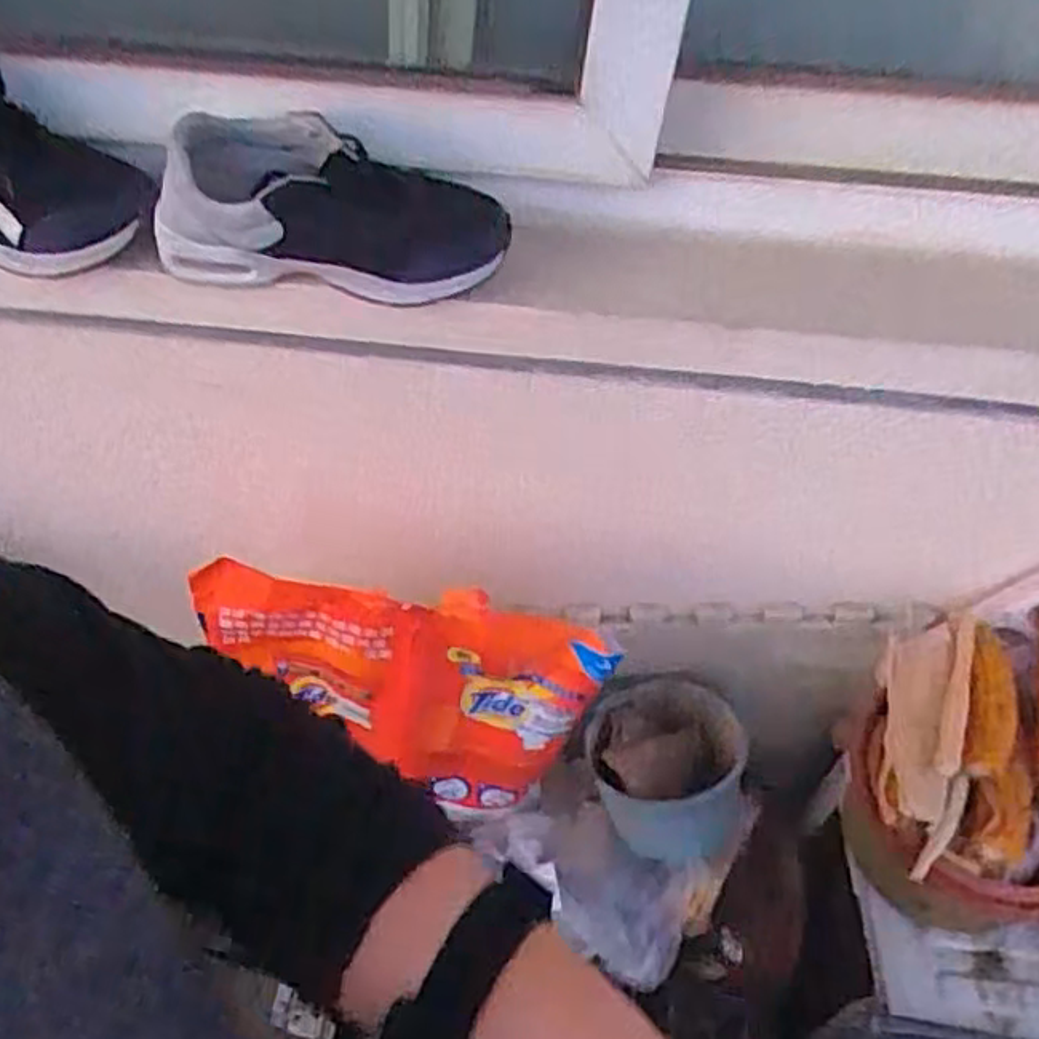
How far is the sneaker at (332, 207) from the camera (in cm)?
66.1
